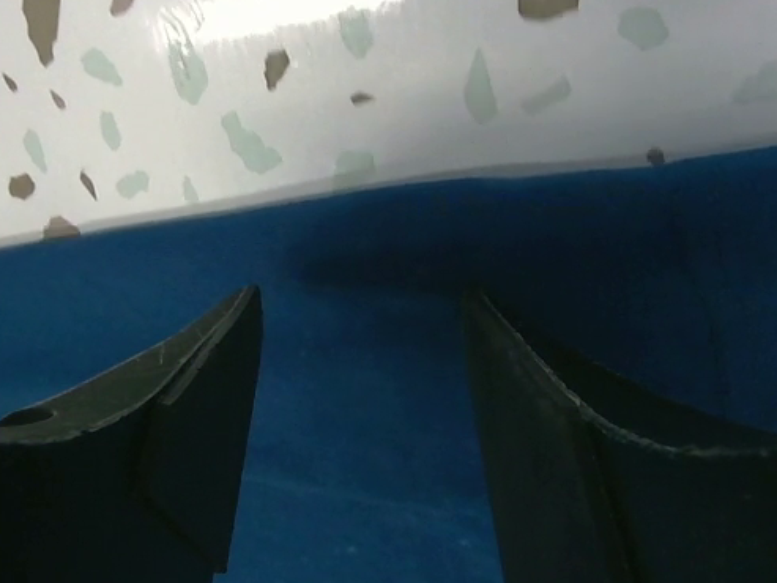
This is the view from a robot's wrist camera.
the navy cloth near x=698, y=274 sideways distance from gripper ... right 2.7in
